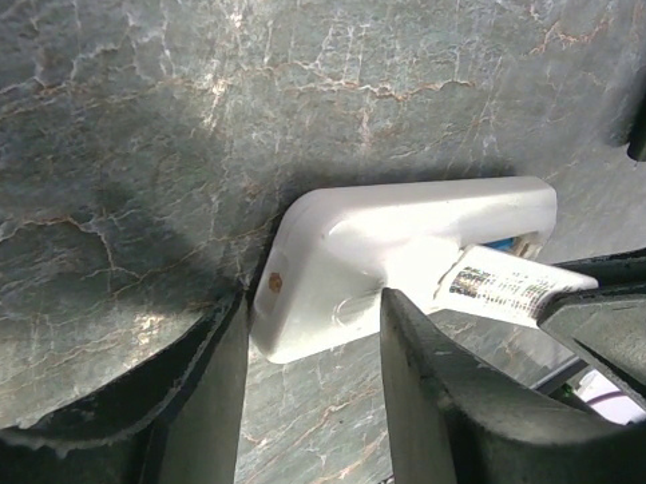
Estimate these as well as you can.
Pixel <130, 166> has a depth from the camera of 10 cm.
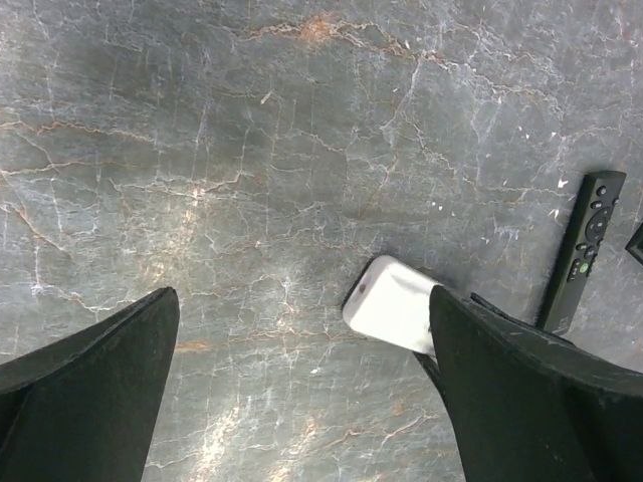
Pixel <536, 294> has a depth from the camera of 38 cm.
